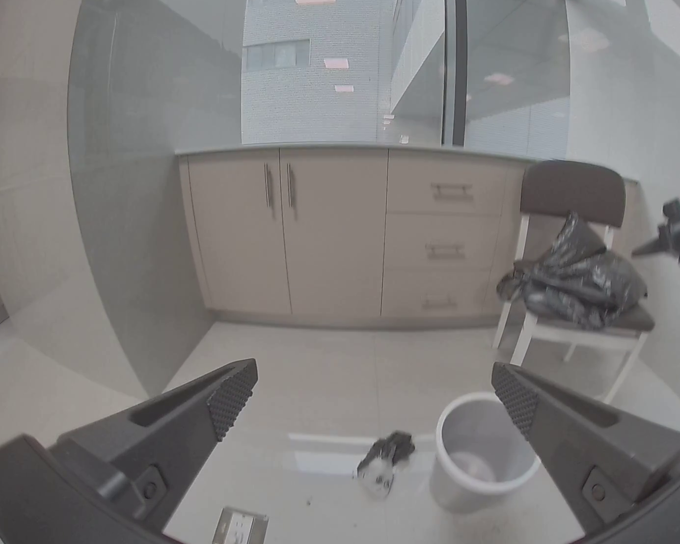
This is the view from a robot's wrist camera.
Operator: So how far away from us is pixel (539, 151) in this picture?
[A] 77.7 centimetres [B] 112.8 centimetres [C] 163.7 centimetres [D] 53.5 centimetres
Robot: B
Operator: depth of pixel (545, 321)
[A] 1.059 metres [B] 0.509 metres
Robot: B
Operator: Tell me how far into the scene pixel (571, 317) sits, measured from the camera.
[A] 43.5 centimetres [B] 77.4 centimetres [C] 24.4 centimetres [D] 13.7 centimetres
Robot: A
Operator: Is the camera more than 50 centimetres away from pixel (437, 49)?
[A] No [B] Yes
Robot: B
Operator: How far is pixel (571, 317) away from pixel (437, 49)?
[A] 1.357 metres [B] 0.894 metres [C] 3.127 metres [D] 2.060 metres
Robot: A
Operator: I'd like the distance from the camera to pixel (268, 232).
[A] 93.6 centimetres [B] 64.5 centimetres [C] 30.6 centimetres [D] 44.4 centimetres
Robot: A
